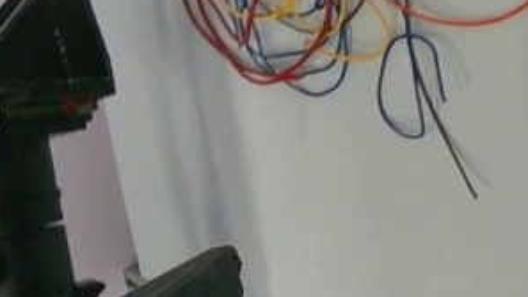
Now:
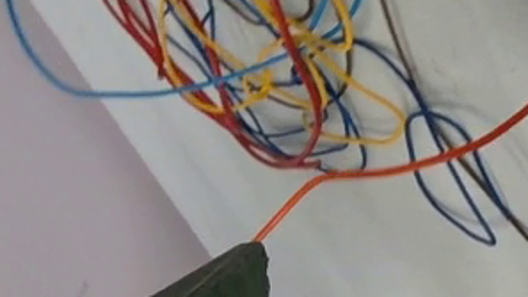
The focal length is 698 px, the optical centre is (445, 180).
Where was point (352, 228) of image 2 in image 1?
[302, 146]
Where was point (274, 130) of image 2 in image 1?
[273, 52]
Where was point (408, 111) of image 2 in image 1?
[395, 33]
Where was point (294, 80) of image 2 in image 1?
[314, 7]
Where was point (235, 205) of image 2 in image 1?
[191, 132]
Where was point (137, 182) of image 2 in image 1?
hidden
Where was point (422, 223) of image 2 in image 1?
[367, 134]
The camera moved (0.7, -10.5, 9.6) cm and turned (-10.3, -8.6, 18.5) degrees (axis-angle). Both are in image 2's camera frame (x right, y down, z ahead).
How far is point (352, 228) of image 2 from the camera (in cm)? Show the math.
In image 1: (302, 146)
Lens distortion: small
Without the rotation = (302, 146) rotated by (10.3, 8.6, -18.5) degrees = (382, 53)
Shift in y = 53 - 228 = -175 px
Pixels from centre = 53 - 180 = -127 px
Depth = (focal length * move down - pixels from centre * move ahead) / shift = (698 * (-10.5) - (-127) * 9.6) / (-175) = (-7329 - (-1219.2)) / (-175) = -6109.8 / (-175) = 34.9 cm
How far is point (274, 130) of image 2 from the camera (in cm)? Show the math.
In image 1: (273, 52)
Lens distortion: small
Without the rotation = (273, 52) rotated by (10.3, 8.6, -18.5) degrees = (322, -29)
Shift in y = -29 - 130 = -159 px
Pixels from centre = -29 - 180 = -209 px
Depth = (focal length * move down - pixels from centre * move ahead) / shift = (698 * (-10.5) - (-209) * 9.6) / (-159) = (-7329 - (-2006.4)) / (-159) = -5322.6 / (-159) = 33.5 cm
